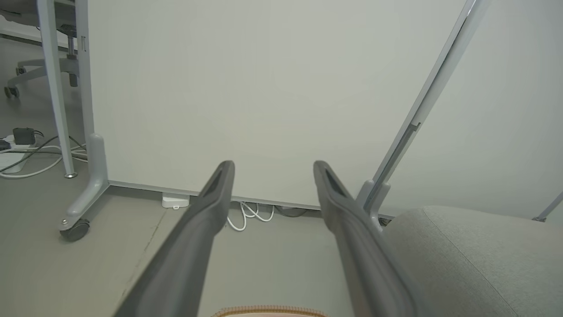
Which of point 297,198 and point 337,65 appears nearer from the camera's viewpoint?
point 337,65

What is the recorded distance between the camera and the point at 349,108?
69.6cm

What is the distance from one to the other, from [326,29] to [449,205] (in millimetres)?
965

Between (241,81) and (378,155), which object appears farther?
(378,155)

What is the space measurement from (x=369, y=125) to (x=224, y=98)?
485mm

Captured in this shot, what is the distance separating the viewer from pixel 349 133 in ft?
2.428

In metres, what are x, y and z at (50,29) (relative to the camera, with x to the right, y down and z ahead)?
(-0.699, -0.369, 0.599)

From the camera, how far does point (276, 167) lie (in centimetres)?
76.7

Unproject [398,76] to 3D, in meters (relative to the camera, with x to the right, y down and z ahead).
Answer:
(0.364, -0.236, 0.665)

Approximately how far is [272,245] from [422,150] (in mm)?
662

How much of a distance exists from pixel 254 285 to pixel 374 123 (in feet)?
2.077

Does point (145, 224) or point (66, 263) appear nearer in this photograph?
point (66, 263)

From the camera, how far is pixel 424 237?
0.513 meters

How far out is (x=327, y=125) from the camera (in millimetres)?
716

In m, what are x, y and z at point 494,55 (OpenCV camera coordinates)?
(0.684, -0.310, 0.660)

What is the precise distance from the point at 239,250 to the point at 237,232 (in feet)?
0.242

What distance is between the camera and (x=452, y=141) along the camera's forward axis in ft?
2.639

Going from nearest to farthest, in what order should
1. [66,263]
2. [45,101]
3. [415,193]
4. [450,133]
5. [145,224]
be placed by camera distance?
[66,263] → [145,224] → [450,133] → [415,193] → [45,101]

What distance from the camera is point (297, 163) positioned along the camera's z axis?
2.530ft

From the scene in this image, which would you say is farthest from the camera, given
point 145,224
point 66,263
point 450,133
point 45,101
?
point 45,101

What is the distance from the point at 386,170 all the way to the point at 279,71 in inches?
22.18

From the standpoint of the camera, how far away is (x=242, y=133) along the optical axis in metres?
0.691

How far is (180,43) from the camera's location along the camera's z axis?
0.552 meters
